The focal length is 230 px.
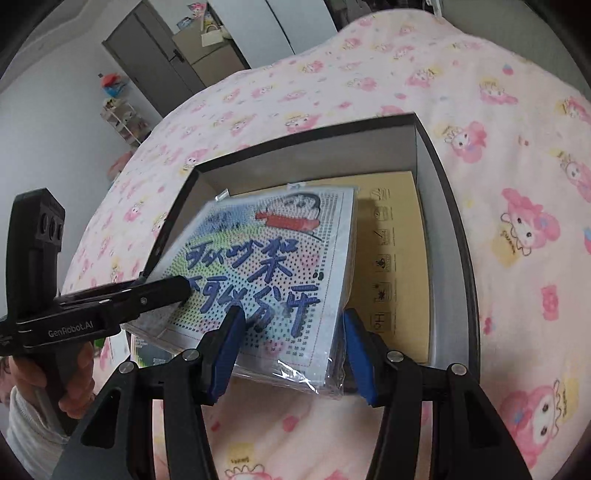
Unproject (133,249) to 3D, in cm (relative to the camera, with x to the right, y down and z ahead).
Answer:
(-37.4, -0.7, 44.5)

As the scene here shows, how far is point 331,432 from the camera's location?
0.158 m

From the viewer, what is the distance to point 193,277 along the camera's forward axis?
6.61 inches

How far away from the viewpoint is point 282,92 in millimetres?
569

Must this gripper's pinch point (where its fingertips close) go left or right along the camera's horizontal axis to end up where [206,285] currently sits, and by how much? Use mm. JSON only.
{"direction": "left", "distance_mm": 64}

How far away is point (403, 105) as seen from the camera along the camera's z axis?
1.074ft

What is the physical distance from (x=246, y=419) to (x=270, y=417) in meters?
0.029

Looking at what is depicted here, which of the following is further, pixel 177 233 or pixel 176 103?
pixel 176 103

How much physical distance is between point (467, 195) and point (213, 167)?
32.7cm

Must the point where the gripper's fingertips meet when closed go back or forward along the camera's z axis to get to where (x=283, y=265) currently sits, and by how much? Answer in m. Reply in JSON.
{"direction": "forward", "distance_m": 0.022}

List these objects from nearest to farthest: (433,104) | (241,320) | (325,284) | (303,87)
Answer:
(241,320), (325,284), (433,104), (303,87)

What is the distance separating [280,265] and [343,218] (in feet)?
0.193

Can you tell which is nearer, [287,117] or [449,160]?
[449,160]

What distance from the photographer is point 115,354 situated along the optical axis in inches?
11.74

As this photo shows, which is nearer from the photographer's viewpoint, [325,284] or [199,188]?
[325,284]

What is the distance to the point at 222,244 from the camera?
0.607 feet

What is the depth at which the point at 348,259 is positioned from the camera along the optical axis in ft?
0.475

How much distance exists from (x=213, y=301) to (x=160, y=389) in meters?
0.088

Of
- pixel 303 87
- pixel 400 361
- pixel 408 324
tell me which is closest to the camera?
pixel 400 361

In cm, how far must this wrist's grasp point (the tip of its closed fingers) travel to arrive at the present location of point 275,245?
5.7

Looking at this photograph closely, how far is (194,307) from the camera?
14.8 centimetres

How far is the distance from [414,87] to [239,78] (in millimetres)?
758

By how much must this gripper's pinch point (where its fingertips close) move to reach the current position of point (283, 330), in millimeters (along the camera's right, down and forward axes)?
(-6, 6, -10)

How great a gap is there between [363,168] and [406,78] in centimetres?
35.4

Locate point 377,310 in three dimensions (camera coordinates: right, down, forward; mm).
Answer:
(75, 51, 188)

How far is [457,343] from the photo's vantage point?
0.358 ft

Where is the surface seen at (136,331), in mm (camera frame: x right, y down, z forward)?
(-123, 62, 141)
